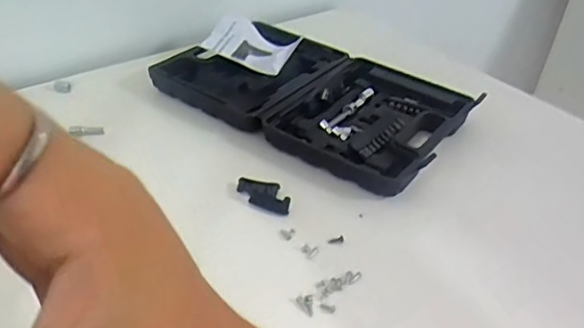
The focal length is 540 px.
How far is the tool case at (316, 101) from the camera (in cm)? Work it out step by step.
Endpoints: (151, 65), (436, 155)
Actual size ≈ 35.7 cm
Size in pixels = √((436 − 151)² + (155 − 65)²) = 299 px
Depth = focal length × actual size / size in pixels = 540 × 35.7 / 299 = 64.5 cm
